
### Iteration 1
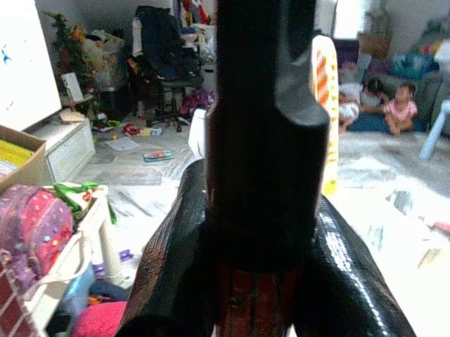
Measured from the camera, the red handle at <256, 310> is 6.3 cm away.
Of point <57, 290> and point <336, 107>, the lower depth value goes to point <57, 290>.
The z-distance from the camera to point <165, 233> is 6.2 cm.

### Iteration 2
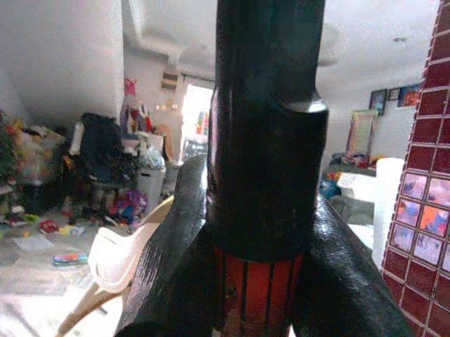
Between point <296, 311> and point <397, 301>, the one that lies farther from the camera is point <397, 301>.
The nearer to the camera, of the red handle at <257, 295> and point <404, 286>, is the red handle at <257, 295>.
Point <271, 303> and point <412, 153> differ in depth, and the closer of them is point <271, 303>.
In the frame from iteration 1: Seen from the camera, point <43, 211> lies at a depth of 67.6 cm.
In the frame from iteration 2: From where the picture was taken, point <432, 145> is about 51.0 cm away.
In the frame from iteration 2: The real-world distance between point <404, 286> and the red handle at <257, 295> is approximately 59.0 cm.
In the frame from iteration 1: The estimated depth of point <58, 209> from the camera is 73.1 cm.
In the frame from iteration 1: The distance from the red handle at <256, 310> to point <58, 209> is 80.4 cm.
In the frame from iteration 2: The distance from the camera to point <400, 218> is 55.2 cm.
